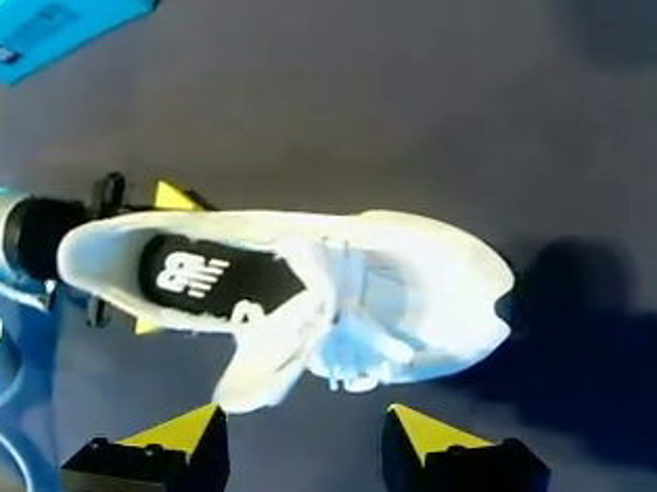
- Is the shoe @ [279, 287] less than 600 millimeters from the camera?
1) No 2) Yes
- 2
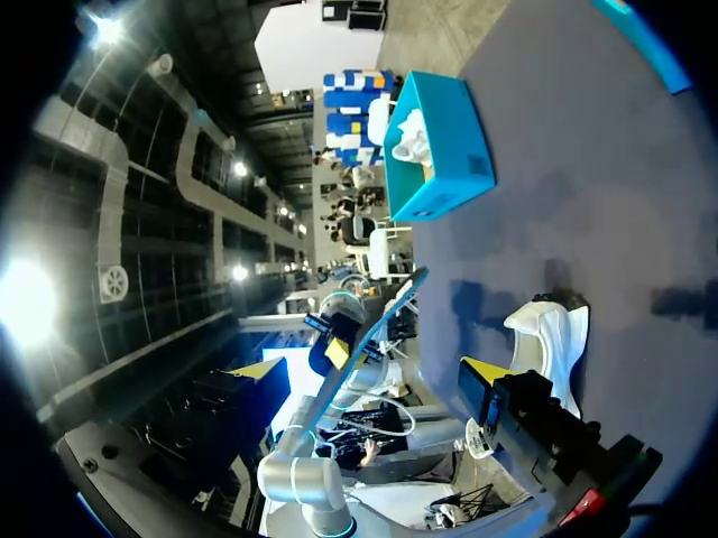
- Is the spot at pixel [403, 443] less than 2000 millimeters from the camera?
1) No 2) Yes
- 2
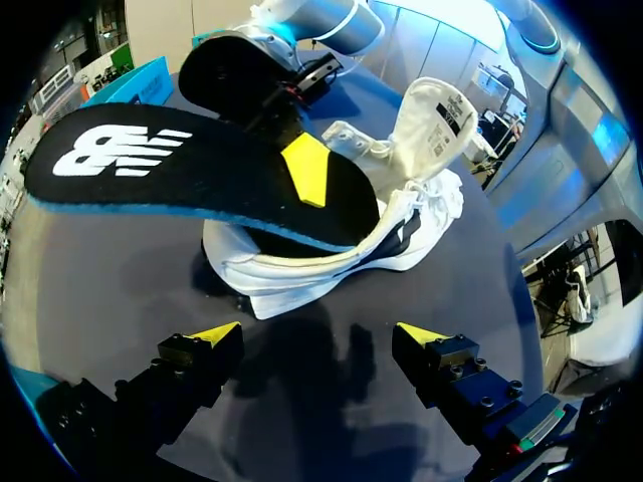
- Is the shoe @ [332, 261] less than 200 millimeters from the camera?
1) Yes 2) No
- 1
